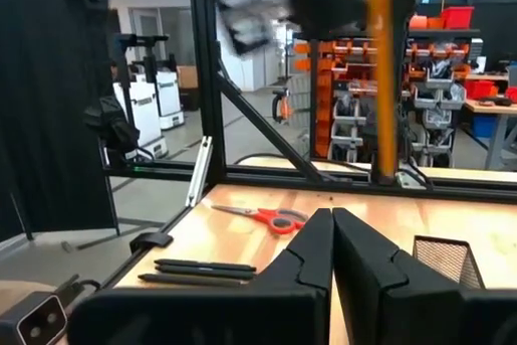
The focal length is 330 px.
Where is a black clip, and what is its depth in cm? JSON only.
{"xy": [147, 240], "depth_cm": 48.9}
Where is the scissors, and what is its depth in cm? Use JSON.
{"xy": [282, 219], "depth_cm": 55.2}
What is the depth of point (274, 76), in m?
4.626
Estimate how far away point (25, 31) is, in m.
1.626
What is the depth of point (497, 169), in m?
2.444
